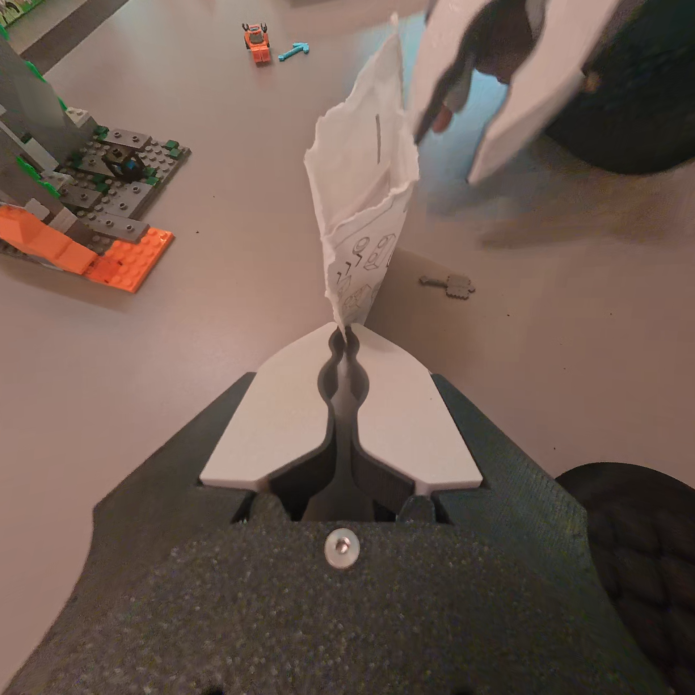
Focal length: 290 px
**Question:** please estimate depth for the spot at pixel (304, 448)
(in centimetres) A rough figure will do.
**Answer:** 7 centimetres, roughly.

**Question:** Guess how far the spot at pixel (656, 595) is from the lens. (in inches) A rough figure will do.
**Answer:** 4 inches, roughly.

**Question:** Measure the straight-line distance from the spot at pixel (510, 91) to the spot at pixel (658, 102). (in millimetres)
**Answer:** My estimate is 175 millimetres.

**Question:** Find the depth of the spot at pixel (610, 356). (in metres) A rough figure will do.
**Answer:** Approximately 0.16 metres.

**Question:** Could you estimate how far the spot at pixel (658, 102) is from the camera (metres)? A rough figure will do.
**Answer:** Close to 0.21 metres.

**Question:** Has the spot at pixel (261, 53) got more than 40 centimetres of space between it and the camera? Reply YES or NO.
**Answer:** NO.

